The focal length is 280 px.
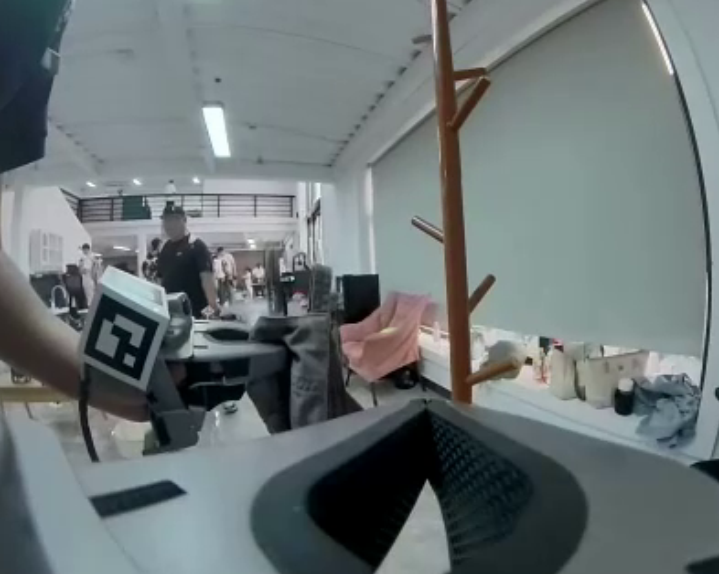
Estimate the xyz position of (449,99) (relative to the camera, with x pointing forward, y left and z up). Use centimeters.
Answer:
(36.9, -13.0, 30.1)

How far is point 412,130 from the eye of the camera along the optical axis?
2816mm

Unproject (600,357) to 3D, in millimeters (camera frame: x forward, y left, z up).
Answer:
(1018, -1171, -376)

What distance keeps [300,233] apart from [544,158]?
16.320 ft

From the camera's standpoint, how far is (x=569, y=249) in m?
1.285

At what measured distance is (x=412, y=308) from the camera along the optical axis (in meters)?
2.671

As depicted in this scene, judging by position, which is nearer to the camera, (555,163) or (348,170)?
(555,163)

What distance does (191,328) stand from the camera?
26.6 centimetres

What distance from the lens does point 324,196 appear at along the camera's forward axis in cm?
527.3

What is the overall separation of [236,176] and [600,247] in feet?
16.454

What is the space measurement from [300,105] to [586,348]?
3.644m

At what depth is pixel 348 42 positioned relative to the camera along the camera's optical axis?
1.934m

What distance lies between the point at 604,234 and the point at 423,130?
2182mm

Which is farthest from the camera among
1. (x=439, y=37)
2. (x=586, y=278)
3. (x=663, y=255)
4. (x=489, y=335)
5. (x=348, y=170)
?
(x=348, y=170)

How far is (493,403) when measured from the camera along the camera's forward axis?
5.362 ft

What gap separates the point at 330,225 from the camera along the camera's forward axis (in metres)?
5.198

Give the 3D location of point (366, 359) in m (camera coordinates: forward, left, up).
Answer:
(2.342, -0.051, -0.615)

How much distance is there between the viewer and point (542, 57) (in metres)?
1.206

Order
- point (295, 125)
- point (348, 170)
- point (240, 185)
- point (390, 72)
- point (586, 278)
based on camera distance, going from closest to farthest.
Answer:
point (586, 278)
point (390, 72)
point (295, 125)
point (348, 170)
point (240, 185)

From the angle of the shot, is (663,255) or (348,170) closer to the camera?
(663,255)

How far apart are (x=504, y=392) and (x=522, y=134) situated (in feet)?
5.768

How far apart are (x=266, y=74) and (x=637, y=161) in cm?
312.1

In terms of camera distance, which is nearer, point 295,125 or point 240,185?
point 295,125
